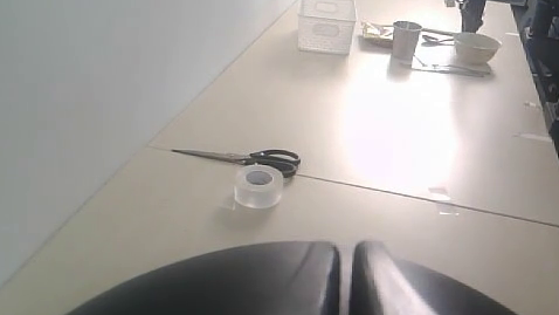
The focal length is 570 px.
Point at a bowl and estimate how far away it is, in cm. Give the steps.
Position in the image: (476, 48)
Opposite edges: (455, 48), (499, 48)
Apparent span = 499 - 455 = 44 px
Actual span ≈ 10.6 cm
Depth = focal length * actual span / apparent span = 570 * 10.6 / 44 = 137.3 cm
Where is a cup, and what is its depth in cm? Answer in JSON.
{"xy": [406, 33], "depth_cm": 135.0}
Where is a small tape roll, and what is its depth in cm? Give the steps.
Position in the image: (257, 189)
Opposite edges: (235, 186), (282, 186)
Apparent span = 282 - 235 = 47 px
Actual span ≈ 6.4 cm
Depth = focal length * actual span / apparent span = 570 * 6.4 / 47 = 77.6 cm
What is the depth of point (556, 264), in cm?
77.2
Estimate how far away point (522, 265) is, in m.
0.76
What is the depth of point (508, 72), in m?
1.36
